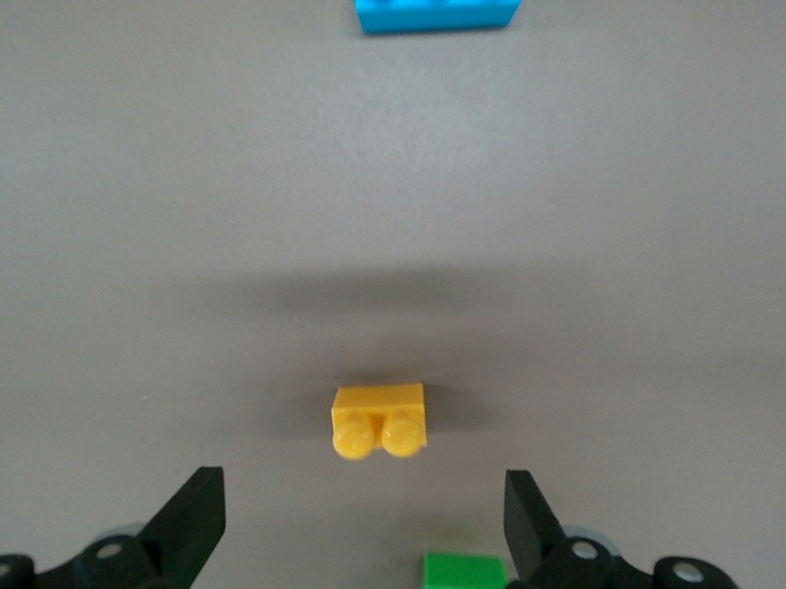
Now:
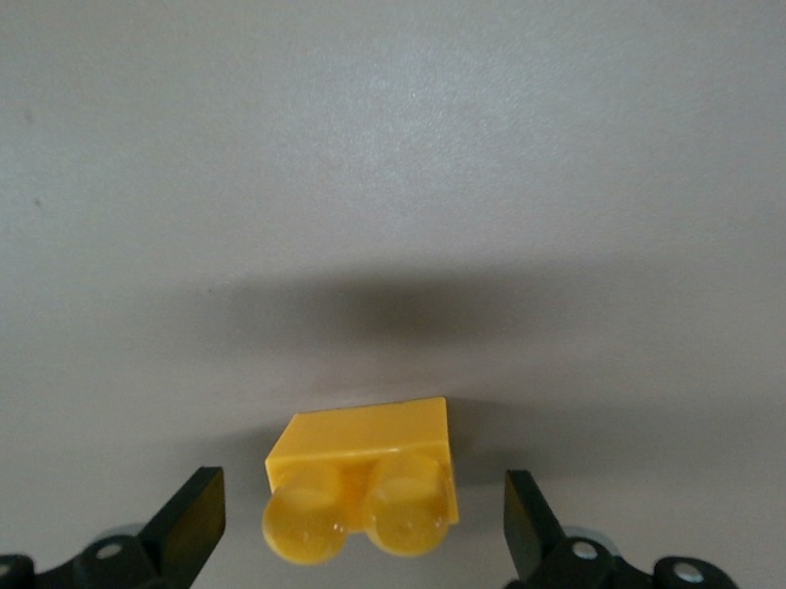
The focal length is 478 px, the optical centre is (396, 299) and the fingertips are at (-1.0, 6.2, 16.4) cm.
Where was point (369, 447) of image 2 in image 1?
[382, 406]
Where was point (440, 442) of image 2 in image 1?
[419, 404]
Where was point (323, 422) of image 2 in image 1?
[357, 393]
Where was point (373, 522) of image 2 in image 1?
[387, 441]
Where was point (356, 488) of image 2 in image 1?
[377, 426]
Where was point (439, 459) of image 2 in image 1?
[418, 413]
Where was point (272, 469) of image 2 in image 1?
[334, 413]
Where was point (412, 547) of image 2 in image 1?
[404, 453]
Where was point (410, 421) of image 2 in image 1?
[402, 394]
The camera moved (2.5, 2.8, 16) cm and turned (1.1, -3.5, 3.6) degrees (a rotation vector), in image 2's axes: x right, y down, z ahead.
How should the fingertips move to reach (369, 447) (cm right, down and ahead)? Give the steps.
Match in image 1: (382, 406)
Lens distortion: small
With the camera's turn undone = (382, 406) rotated by (-1.1, 3.5, -3.6) degrees = (418, 415)
Shift in x = 418 - 369 = 49 px
Pixels from centre = 418 - 396 = 22 px
Depth = (focal length * move right - pixels from centre * move ahead) / shift = (478 * 2.5 - 22 * 16) / 49 = (1195 - 352) / 49 = 843 / 49 = 17.2 cm
Right of the camera = (x - centre x) * depth / focal length = (369 - 396) * 17.2 / 478 = -1.0 cm
Down from the camera = (y - centre y) * depth / focal length = (447 - 299) * 17.2 / 478 = 5.3 cm
Offset = (right, down, depth) - fingertips = (-1.0, 5.3, 17.2) - (-1.0, 6.2, 16.4) = (0.0, -0.9, 0.8) cm
Is that point where the fingertips would close? maybe
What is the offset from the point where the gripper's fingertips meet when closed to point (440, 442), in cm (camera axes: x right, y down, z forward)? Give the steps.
Match in image 1: (419, 404)
Lens distortion: small
With the camera's turn undone = (419, 404) rotated by (-1.1, 3.5, -3.6) degrees = (455, 412)
Shift in y = 412 - 442 = -30 px
Pixels from centre = 412 - 299 = 113 px
Depth = (focal length * move down - pixels from centre * move ahead) / shift = (478 * 2.8 - 113 * 16) / (-30) = (1338.4 - 1808) / (-30) = -469.6 / (-30) = 15.7 cm
Right of the camera = (x - centre x) * depth / focal length = (440 - 396) * 15.7 / 478 = 1.4 cm
Down from the camera = (y - centre y) * depth / focal length = (442 - 299) * 15.7 / 478 = 4.7 cm
Offset = (right, down, depth) - fingertips = (1.4, 4.7, 15.7) - (-1.0, 6.2, 16.4) = (2.4, -1.5, -0.7) cm
Is that point where the fingertips would close? maybe
